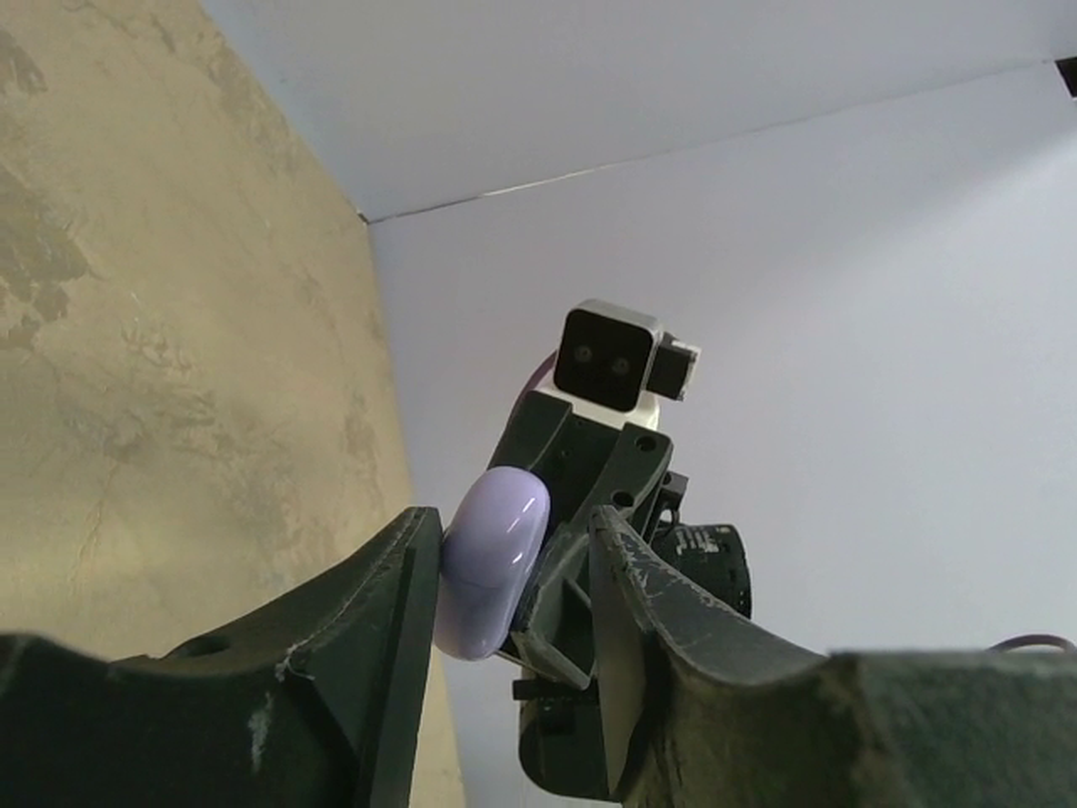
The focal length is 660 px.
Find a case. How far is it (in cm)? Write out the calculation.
Location: (490, 564)
Endpoints: (458, 657), (514, 468)
Apparent size = sqrt((514 - 458)^2 + (657 - 468)^2) = 197 px
Physical size: about 4.7 cm
Depth = focal length * physical size / apparent size = 660 * 4.7 / 197 = 15.7 cm
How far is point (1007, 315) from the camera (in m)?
0.792
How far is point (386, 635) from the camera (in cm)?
9.5
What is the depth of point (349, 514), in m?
0.547
